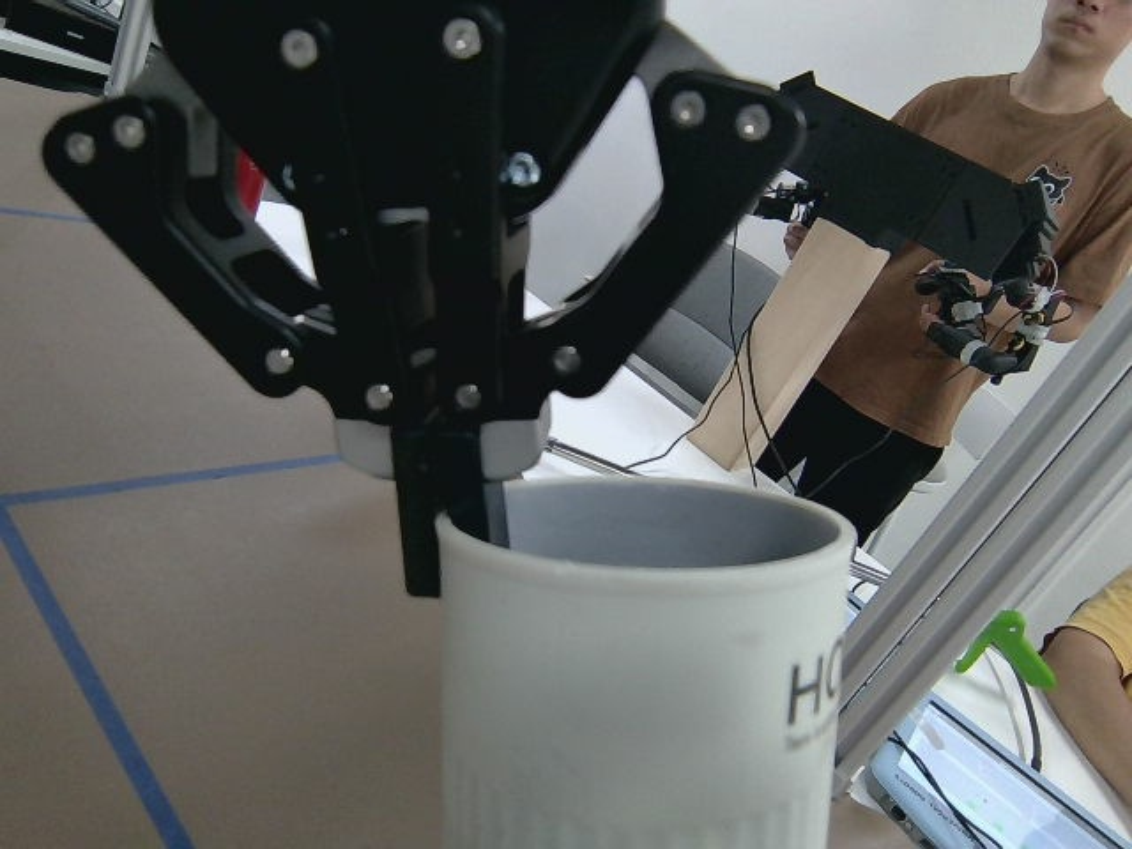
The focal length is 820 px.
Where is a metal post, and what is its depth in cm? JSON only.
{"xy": [1055, 469], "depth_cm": 47.3}
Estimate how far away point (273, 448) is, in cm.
63.9
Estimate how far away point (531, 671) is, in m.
0.134
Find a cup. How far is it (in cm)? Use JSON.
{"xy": [642, 655], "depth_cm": 12.9}
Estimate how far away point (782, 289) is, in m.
1.221
